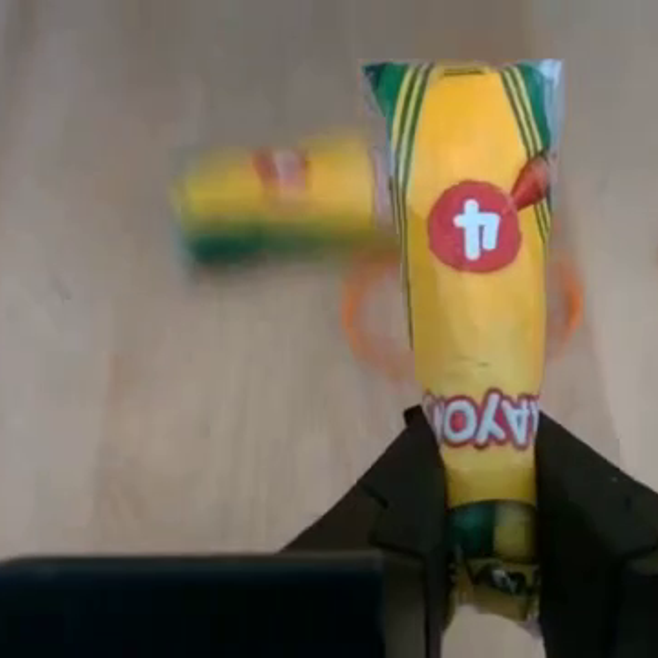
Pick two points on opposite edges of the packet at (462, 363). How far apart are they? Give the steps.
Physical span ≈ 8.3 cm
Edge pixels: (462, 63), (462, 602)
Apparent span = 602 - 63 = 539 px
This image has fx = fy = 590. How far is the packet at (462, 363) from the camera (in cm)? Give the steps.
Depth = focal length × physical span / apparent span = 590 × 8.3 / 539 = 9.1 cm
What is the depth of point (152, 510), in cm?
15.1
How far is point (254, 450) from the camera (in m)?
0.16
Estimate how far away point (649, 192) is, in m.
0.19
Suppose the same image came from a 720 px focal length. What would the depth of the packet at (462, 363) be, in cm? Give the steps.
Depth = focal length × physical span / apparent span = 720 × 8.3 / 539 = 11.1 cm
